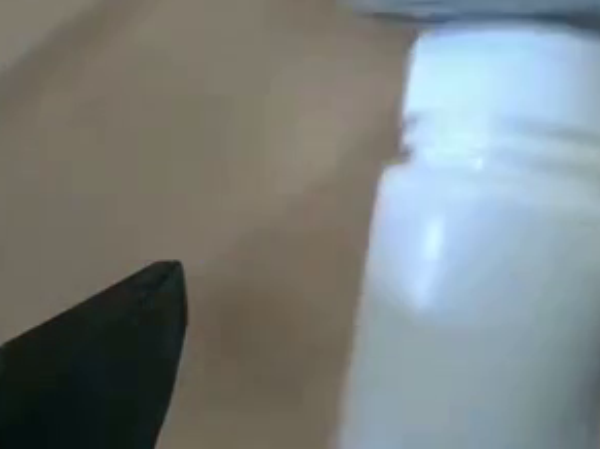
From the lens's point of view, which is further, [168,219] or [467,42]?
[168,219]

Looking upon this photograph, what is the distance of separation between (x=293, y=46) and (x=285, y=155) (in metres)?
0.020

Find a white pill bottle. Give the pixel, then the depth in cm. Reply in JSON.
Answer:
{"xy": [489, 293], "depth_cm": 9.1}

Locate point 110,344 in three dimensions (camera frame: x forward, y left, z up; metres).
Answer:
(0.081, 0.022, -0.014)

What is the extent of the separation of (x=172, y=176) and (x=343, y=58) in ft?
0.124

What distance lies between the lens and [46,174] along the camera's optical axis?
116 millimetres

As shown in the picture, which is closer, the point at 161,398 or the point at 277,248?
the point at 161,398

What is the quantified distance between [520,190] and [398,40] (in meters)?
0.047

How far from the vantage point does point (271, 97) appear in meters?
0.121

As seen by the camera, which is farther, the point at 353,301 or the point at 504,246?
the point at 353,301

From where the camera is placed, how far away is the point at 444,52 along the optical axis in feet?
0.307

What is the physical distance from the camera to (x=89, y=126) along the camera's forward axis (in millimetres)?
116

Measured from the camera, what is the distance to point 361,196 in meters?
0.126

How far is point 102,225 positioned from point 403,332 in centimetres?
5.7

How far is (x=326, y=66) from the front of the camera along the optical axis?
121 mm

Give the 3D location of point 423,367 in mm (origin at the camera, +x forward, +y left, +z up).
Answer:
(95, -18, -20)

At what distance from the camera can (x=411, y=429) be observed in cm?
9.6

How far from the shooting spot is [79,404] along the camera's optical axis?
0.075 meters
